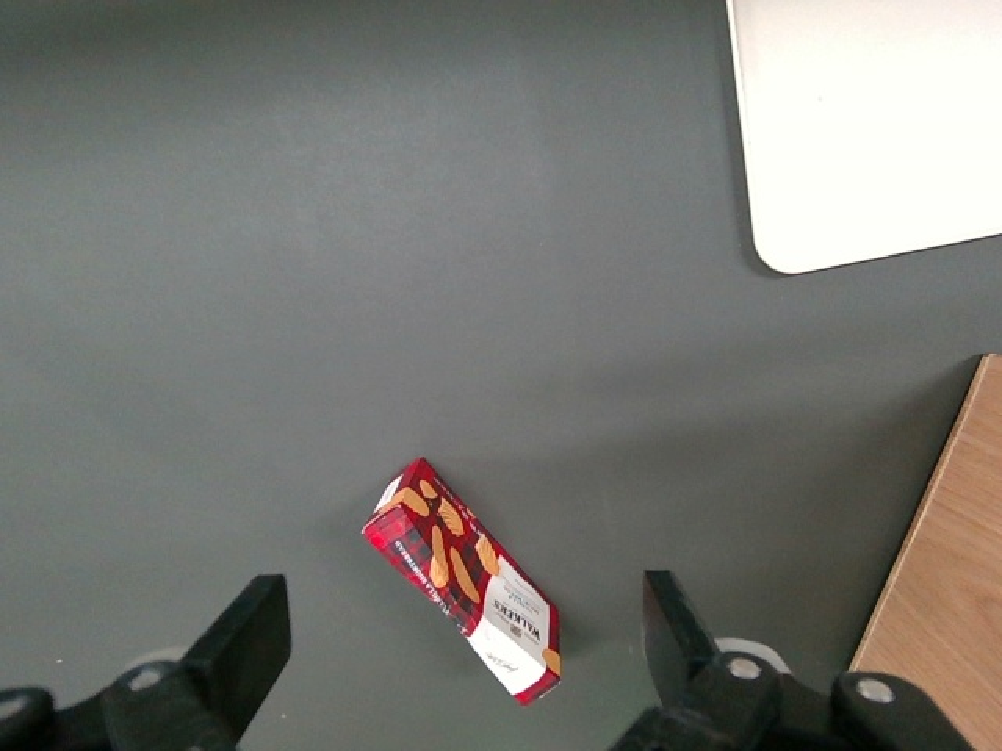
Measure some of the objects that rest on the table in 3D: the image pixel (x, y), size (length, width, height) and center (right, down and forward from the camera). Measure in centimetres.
- red cookie box: [418, 524]; [22.0, 5.2, 10.8]; [-2.5, 17.6, 53.8] cm

